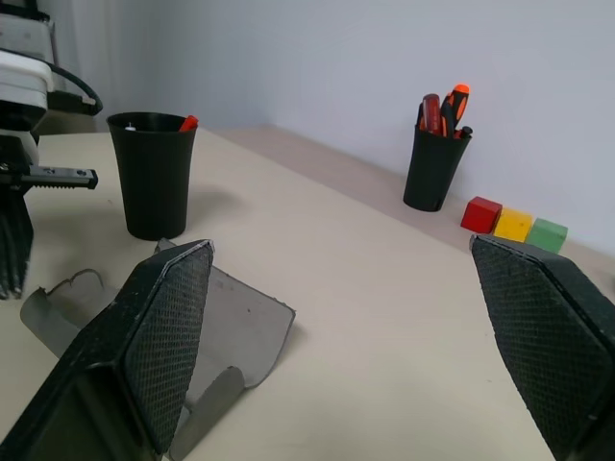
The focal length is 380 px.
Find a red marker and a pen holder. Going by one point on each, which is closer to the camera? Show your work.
Red marker: at (190, 122), depth ~ 37.6 cm
Pen holder: at (426, 194), depth ~ 55.9 cm
Depths: 37.6 < 55.9
Answer: red marker
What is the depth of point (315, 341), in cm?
28.1
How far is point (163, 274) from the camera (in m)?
0.07
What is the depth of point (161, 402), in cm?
6.7
